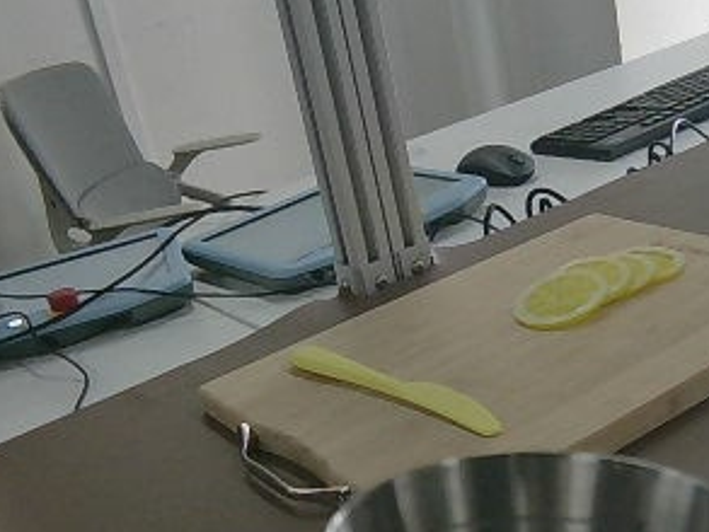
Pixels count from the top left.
Q1. Tell me the distance from the camera to pixel (676,240).
A1. 0.732 meters

Q2. I need to know which of pixel (39,153) and pixel (347,276) is farther from the camera.
A2. pixel (39,153)

Q3. How far off is pixel (344,221) from whoever took this picture?
A3. 0.767 meters

Q4. Tell me the distance from the viewpoint to pixel (146,421).
A4. 0.686 meters

Q5. What depth does the camera see pixel (579,143) at?
A5. 1.398 meters

Q6. Say the depth of pixel (456,402).
A6. 0.574 meters

Q7. Length of the straight line joining pixel (347,276) and pixel (344,221)?
A7. 0.043 meters

